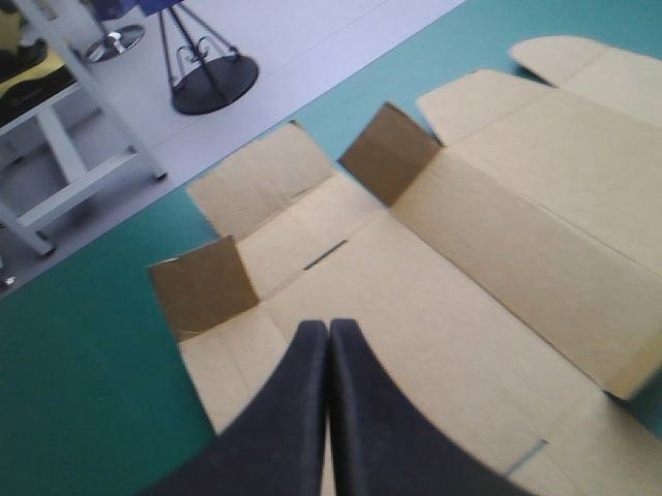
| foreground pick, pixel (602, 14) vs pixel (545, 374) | pixel (545, 374) |
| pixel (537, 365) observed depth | 414mm |
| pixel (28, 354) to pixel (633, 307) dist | 630mm |
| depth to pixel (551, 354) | 416mm |
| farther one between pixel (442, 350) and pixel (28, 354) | pixel (28, 354) |
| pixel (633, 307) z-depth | 398mm |
